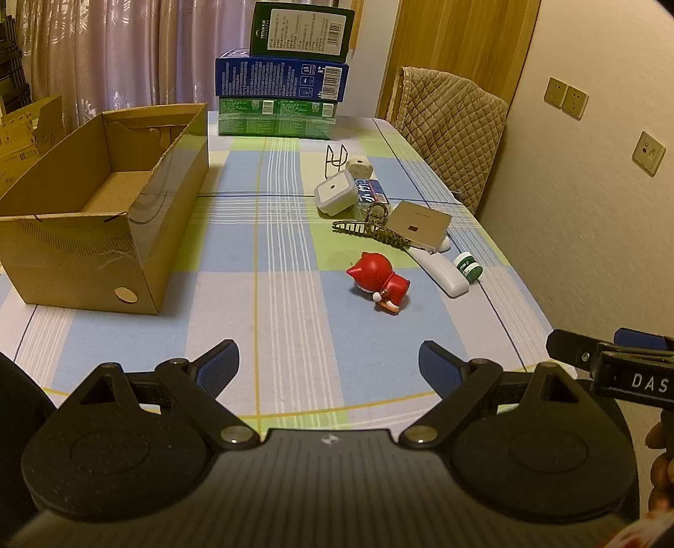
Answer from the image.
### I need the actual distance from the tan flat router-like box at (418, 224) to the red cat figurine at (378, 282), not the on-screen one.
About 153 millimetres.

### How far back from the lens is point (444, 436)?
56 millimetres.

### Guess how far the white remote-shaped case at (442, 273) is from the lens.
Looks like 386 millimetres.

